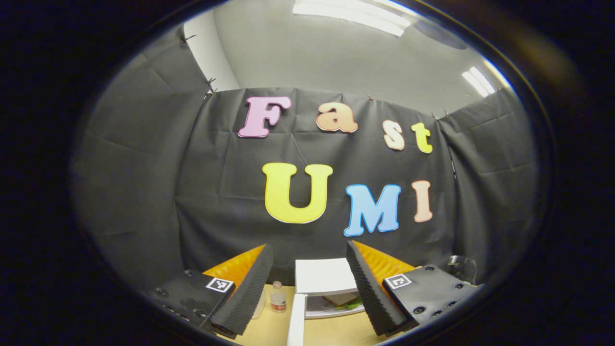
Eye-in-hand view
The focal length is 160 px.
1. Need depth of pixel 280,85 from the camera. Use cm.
About 224.7 centimeters.
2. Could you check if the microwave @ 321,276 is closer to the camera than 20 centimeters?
no
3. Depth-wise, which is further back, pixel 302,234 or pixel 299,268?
Pixel 302,234 is further away.
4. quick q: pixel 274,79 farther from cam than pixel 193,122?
yes
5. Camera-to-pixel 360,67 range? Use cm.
Maybe 162.0 centimeters.
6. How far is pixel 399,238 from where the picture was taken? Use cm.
73.4 centimeters, roughly.
